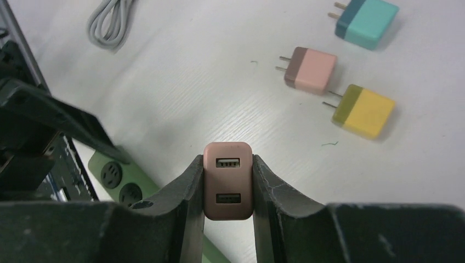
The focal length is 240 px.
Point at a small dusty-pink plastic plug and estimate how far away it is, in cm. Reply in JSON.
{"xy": [227, 192], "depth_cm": 12.2}
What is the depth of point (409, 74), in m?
0.238
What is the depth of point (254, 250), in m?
0.267
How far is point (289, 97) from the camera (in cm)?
27.8
